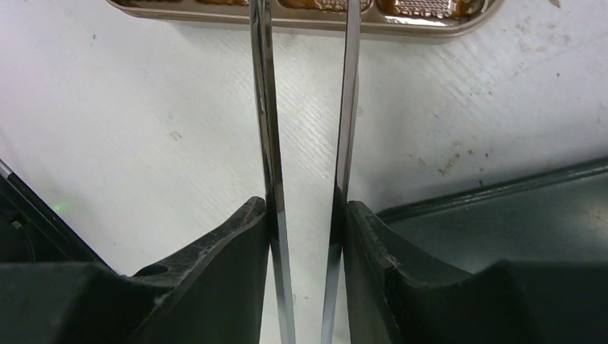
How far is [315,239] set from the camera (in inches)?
9.37

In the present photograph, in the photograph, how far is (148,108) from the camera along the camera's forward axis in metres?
0.244

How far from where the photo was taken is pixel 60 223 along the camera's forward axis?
0.299 m

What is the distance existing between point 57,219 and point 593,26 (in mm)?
392

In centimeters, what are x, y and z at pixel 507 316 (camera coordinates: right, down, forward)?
(1.9, 1.4, 3.2)

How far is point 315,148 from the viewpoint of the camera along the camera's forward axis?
21.9 centimetres

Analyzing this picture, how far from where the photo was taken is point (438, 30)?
132 millimetres

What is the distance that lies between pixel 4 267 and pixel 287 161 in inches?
7.66

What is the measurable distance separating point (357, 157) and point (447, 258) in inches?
3.33

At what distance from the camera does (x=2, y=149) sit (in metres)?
0.293

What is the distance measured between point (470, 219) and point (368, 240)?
137 millimetres

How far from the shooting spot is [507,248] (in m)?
0.204

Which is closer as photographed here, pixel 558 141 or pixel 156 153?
pixel 558 141

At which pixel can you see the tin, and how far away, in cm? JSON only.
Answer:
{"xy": [175, 10], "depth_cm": 16.1}

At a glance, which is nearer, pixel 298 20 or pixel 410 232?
pixel 298 20

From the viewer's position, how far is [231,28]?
8.29 inches

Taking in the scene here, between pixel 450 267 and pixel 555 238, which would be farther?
pixel 555 238

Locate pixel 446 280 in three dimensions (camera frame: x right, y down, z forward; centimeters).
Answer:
(2.7, 2.0, 6.6)
